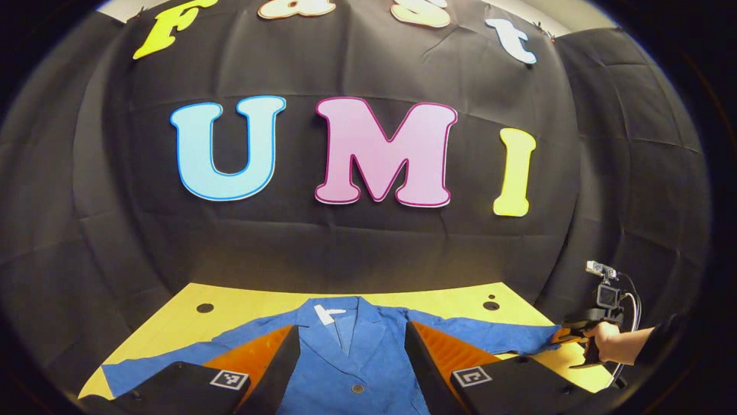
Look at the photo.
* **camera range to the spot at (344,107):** 56.4cm
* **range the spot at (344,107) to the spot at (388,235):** 40.0cm
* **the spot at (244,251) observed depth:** 65.4cm
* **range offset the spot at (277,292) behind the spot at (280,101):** 12.9cm
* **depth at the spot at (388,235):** 66.0cm
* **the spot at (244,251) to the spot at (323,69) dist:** 63.0cm
